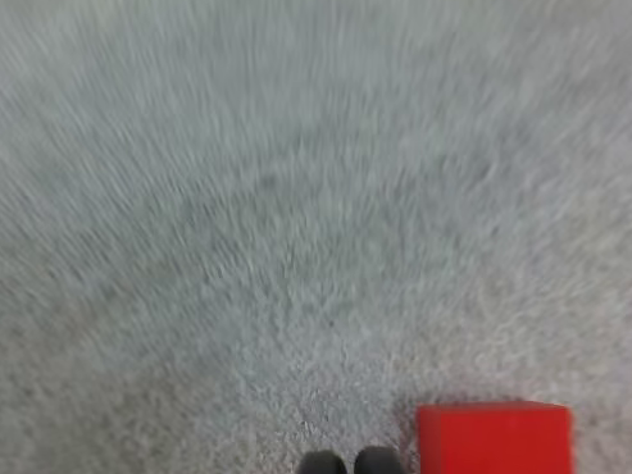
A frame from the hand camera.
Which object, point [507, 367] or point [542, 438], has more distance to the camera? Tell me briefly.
Probably point [507, 367].

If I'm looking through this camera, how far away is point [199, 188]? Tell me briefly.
Approximately 275 mm.

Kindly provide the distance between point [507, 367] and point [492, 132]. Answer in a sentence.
The distance is about 83 mm.

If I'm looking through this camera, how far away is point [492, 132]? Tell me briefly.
Estimated at 281 mm.

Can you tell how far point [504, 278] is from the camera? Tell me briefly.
Looks like 275 mm.

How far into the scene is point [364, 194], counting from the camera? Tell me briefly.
About 277 mm from the camera.

